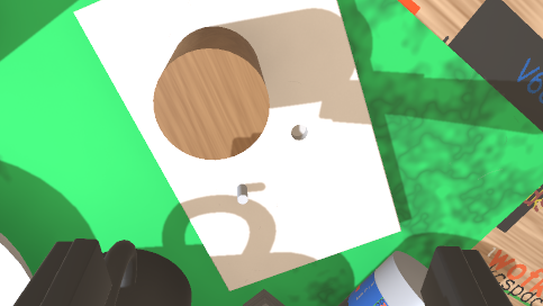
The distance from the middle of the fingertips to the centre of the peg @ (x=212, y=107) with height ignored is 1 inch.
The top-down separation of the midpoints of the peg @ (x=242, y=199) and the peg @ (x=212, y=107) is 2 inches.
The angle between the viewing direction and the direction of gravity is 25 deg.
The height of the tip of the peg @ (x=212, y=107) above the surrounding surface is 2 inches.
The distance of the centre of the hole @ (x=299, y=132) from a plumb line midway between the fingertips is 1 inch.
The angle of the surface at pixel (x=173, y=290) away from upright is 0 deg.
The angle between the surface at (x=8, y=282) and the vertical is 65 deg.
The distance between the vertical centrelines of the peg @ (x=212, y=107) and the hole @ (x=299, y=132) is 2 inches.
